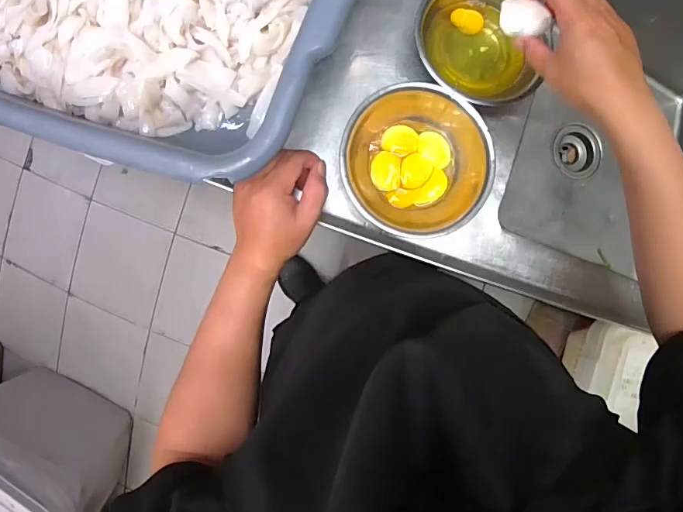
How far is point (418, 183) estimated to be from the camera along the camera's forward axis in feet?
1.635

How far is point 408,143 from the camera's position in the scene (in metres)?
0.498

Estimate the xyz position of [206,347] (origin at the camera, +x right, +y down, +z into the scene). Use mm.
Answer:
(-130, 87, 436)

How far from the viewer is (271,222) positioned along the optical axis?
0.437m

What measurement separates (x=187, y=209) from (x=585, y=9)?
4.223ft

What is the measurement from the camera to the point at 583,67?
293 mm

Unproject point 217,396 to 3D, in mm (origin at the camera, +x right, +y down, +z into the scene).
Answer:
(-114, 127, 407)

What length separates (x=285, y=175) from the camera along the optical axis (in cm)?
42.8

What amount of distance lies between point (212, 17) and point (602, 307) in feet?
1.815

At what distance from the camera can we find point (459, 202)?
0.496m

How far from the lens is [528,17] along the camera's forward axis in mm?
344

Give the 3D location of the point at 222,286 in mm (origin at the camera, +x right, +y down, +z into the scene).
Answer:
(-119, 32, 465)

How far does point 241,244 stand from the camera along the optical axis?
0.460 meters

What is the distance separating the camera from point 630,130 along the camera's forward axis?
0.285 meters

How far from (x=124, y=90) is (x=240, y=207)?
17.1 centimetres
